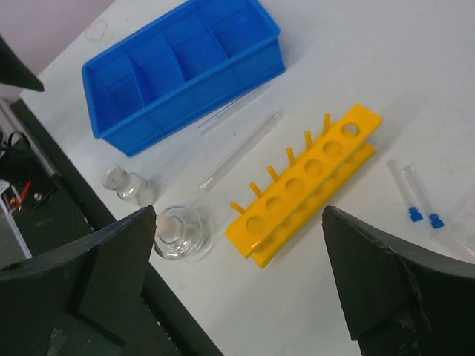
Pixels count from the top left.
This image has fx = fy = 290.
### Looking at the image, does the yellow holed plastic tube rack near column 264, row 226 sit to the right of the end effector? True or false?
True.

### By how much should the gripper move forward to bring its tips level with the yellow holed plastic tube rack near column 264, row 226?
9 cm.

